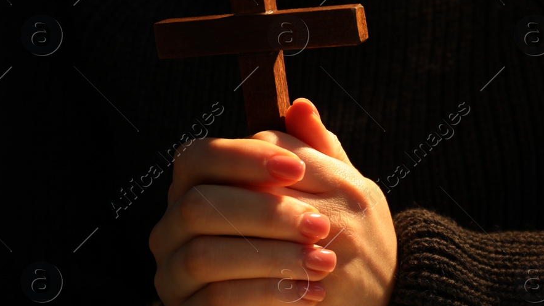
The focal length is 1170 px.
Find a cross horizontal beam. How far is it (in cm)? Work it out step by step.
Pixel: (259, 31)
Endpoints: (156, 39), (365, 23)
Size in the image = √((365 − 156)² + (39 − 23)²) = 210 px
Physical size ≈ 9.6 cm
Distance from the camera = focal length × physical size / size in the image = 1170 × 9.6 / 210 = 53.5 cm
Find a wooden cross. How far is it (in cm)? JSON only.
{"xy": [259, 24], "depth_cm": 53.2}
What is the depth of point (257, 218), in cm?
51.7
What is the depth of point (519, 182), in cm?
71.7
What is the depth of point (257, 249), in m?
0.521
